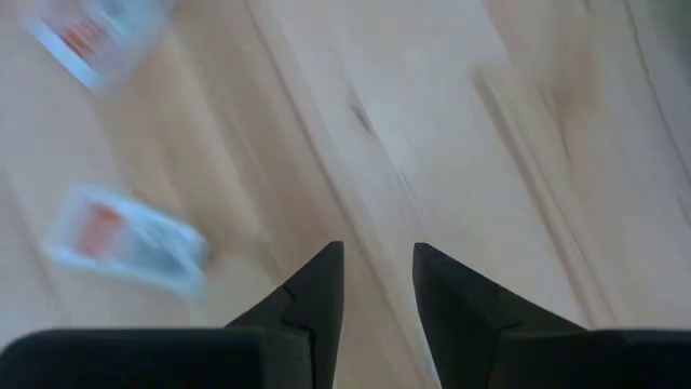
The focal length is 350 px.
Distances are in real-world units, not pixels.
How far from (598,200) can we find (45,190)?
239 millimetres

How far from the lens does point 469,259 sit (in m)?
0.152

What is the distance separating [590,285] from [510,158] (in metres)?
0.067

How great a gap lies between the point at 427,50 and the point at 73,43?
152 mm

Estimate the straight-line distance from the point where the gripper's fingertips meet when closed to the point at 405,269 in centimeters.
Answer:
4.6

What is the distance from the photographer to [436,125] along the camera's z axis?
15.4cm

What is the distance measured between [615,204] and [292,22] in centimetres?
16.6

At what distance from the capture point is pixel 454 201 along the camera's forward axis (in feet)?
0.501

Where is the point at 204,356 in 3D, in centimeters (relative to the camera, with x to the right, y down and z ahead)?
(-1.4, 1.6, 3.5)

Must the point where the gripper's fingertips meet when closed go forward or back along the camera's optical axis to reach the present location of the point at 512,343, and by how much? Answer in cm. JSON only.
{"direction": "back", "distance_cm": 5.5}

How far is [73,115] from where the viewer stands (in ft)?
0.481

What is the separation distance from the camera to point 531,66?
0.157 metres

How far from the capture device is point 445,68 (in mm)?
155

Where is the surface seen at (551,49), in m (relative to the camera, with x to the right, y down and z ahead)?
(0.093, -0.067, 0.158)

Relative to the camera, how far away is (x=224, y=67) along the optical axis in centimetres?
15.1

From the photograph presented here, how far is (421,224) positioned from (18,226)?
16.8 centimetres

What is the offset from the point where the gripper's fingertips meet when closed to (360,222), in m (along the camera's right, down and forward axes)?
(-0.004, -0.007, 0.041)

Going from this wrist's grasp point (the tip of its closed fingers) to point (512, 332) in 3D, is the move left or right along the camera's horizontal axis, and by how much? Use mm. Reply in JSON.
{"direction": "right", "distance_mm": 16}

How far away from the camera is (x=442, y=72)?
0.155 metres

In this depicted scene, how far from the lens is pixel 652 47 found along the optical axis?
16.0 centimetres

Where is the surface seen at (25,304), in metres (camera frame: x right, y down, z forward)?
(-0.131, 0.044, 0.142)

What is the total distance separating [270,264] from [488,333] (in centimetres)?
10.4
